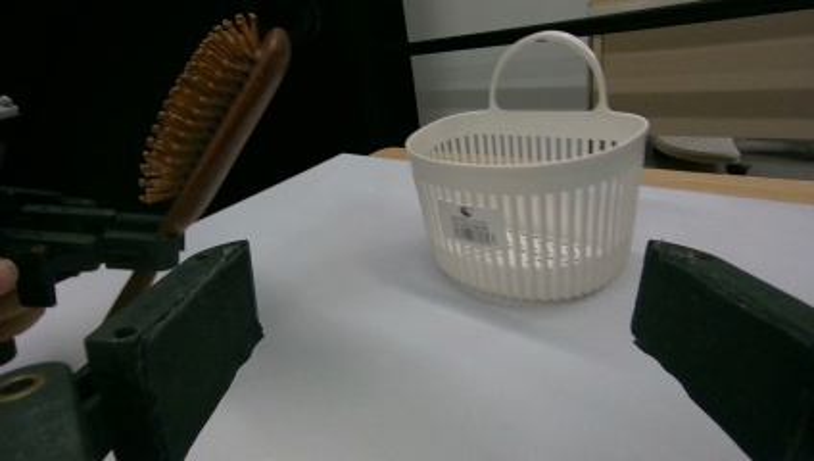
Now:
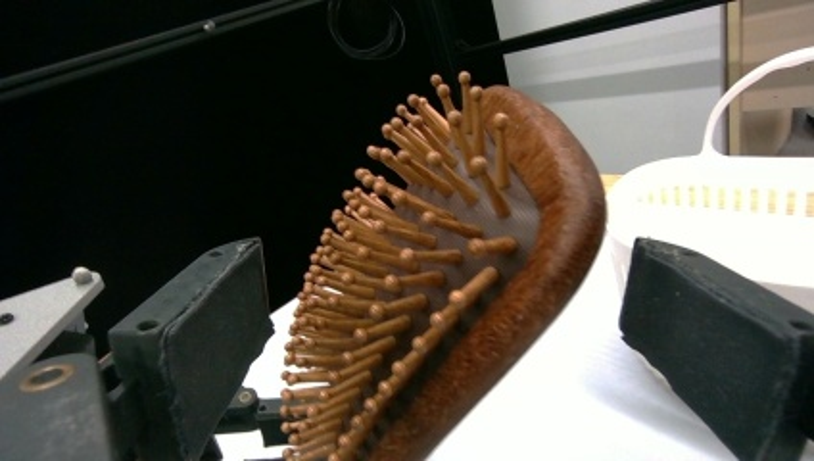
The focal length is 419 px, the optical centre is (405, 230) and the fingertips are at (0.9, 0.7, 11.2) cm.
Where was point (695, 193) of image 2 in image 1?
[479, 140]
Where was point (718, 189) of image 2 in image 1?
[497, 136]
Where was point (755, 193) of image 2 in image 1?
[521, 139]
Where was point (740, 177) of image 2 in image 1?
[511, 126]
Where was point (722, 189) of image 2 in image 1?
[499, 136]
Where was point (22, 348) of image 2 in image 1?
out of view
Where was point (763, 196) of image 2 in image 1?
[527, 142]
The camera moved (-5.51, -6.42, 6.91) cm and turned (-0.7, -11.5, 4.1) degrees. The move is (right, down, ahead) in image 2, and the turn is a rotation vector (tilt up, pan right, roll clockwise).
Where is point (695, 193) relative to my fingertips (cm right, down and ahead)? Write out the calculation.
Match in image 1: (479, 140)
Lens distortion: small
With the camera's turn undone = (479, 140) rotated by (0.7, 11.5, -4.1) degrees = (563, 121)
Shift in x = 563 - 695 = -132 px
Pixels from centre = 563 - 405 = 158 px
Depth = (focal length × move right - pixels from centre × move ahead) / shift = (419 × (-5.51) - 158 × 6.91) / (-132) = (-2308.69 - 1091.78) / (-132) = -3400.47 / (-132) = 25.8 cm
Right of the camera ≈ 18.1 cm
Down from the camera ≈ -2.3 cm
From the fingertips = (right, down, depth) - fingertips = (18.1, -2.3, 25.8) - (0.9, 0.7, 11.2) = (17.2, -3.0, 14.6) cm
Between the fingers? no
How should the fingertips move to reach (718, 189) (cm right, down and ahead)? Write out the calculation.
Match in image 1: (497, 136)
Lens distortion: small
With the camera's turn undone = (497, 136) rotated by (0.7, 11.5, -4.1) degrees = (583, 114)
Shift in x = 583 - 718 = -135 px
Pixels from centre = 583 - 405 = 178 px
Depth = (focal length × move right - pixels from centre × move ahead) / shift = (419 × (-5.51) - 178 × 6.91) / (-135) = (-2308.69 - 1229.98) / (-135) = -3538.67 / (-135) = 26.2 cm
Right of the camera ≈ 19.8 cm
Down from the camera ≈ -2.6 cm
From the fingertips = (right, down, depth) - fingertips = (19.8, -2.6, 26.2) - (0.9, 0.7, 11.2) = (18.9, -3.3, 15.0) cm
Between the fingers? no
